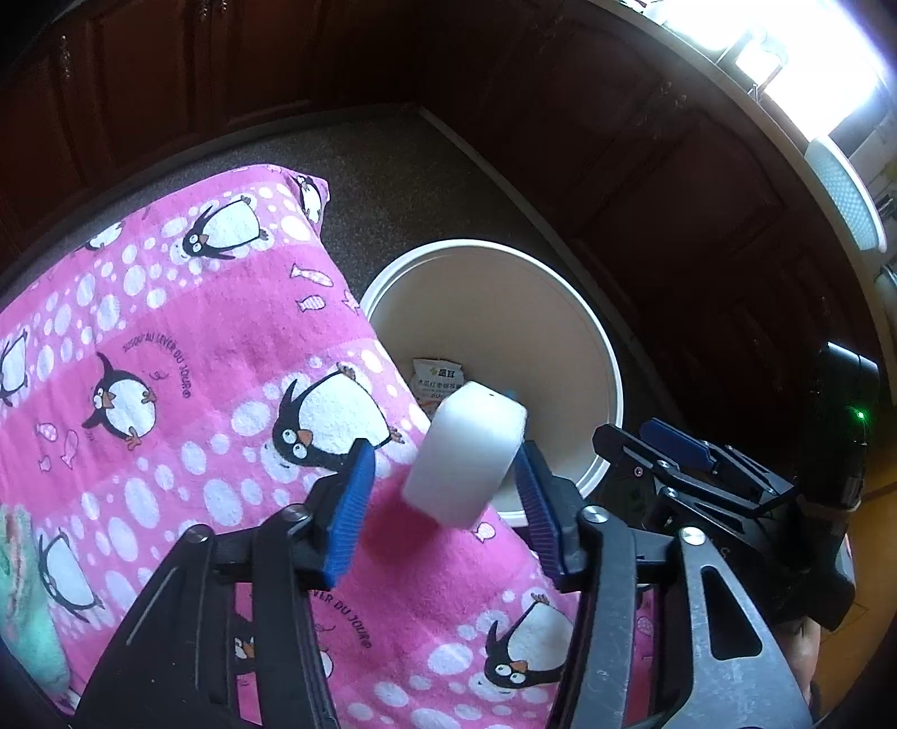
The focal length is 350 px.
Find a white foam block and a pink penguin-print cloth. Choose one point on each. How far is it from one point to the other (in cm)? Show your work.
White foam block: pixel (475, 436), depth ≈ 10.6 cm
Pink penguin-print cloth: pixel (194, 365), depth ≈ 13.5 cm
Gap in the image plane ≈ 13.2 cm
Depth gap = 13.5 - 10.6 = 2.9 cm
Total distance = √(gap in the image plane² + depth gap²) = √(13.2² + 2.9²) = 13.5 cm
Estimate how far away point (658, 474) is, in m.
0.134
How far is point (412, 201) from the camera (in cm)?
95.8
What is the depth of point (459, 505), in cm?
10.9
